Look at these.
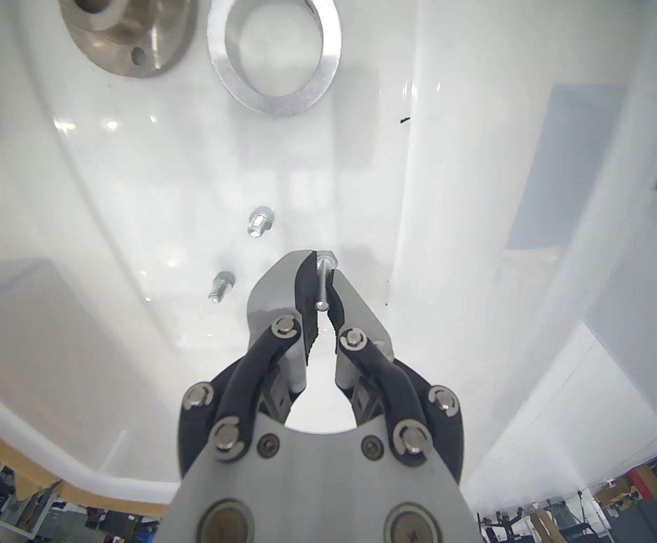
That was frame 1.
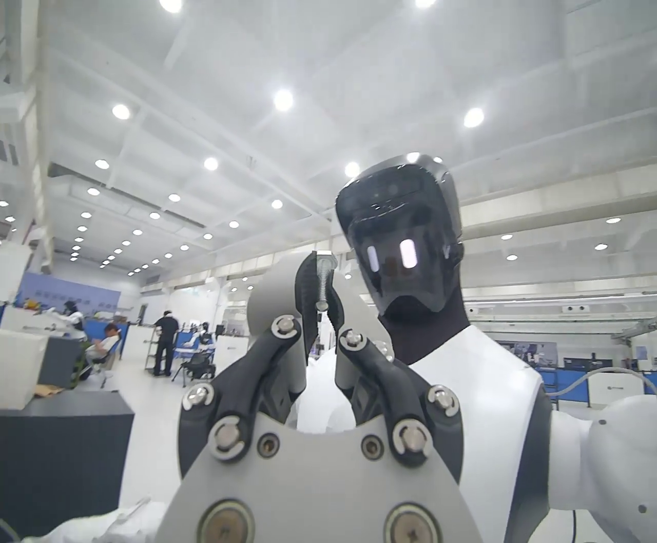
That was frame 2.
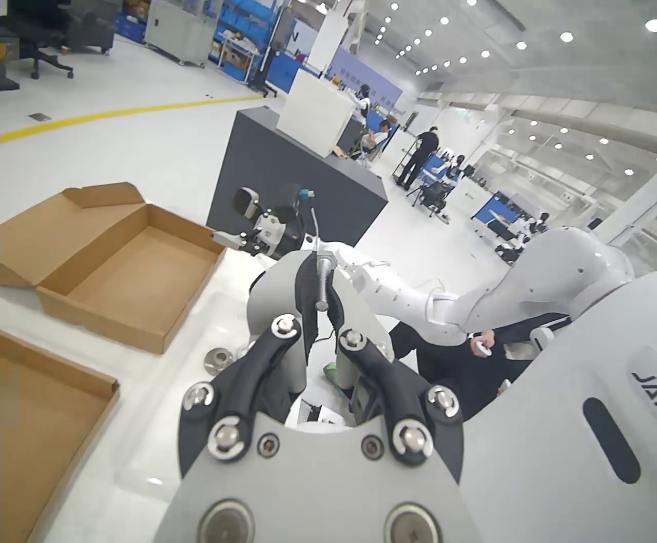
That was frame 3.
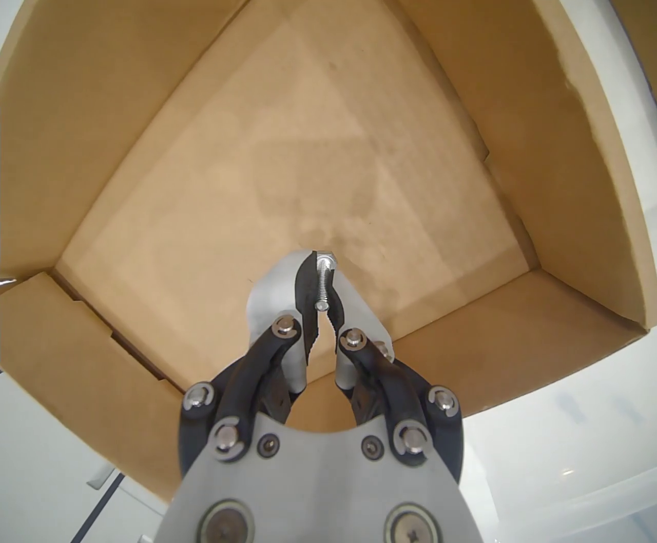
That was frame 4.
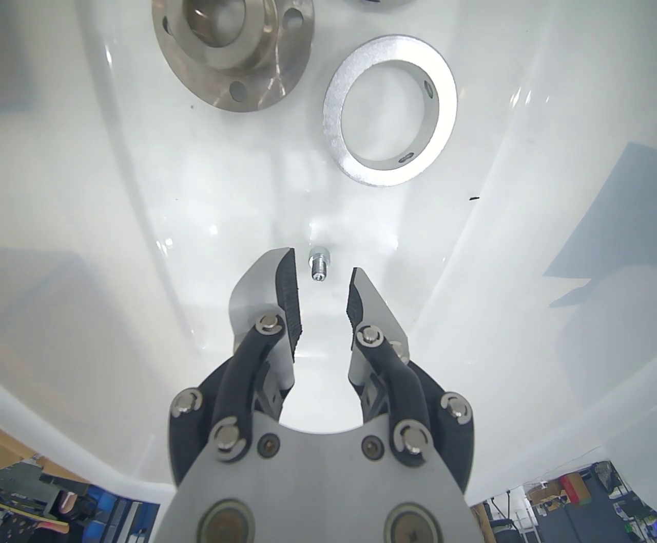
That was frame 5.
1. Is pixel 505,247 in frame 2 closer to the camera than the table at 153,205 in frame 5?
no
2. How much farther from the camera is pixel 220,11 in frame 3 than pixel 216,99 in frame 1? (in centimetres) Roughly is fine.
442
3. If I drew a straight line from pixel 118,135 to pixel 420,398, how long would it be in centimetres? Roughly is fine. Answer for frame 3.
295
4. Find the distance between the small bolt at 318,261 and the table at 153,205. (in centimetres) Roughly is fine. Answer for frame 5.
9
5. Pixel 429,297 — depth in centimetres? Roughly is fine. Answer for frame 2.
34
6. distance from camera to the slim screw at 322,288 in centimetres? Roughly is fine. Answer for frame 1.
13
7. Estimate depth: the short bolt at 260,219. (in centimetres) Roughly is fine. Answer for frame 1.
13
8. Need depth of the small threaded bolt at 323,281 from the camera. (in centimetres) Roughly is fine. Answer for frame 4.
13
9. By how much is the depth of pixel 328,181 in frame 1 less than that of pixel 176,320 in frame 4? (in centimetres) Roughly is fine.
6
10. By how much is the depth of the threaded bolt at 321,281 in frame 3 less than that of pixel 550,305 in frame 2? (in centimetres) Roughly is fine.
415
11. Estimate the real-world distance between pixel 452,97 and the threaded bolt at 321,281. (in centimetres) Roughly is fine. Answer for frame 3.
832
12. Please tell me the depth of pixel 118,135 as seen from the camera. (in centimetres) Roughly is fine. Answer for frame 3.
203
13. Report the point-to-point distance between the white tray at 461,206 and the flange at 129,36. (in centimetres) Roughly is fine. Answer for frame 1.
17
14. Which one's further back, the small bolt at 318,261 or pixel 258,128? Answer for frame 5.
small bolt at 318,261
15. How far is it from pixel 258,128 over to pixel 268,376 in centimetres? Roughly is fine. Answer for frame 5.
10
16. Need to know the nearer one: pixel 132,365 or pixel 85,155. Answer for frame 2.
pixel 85,155
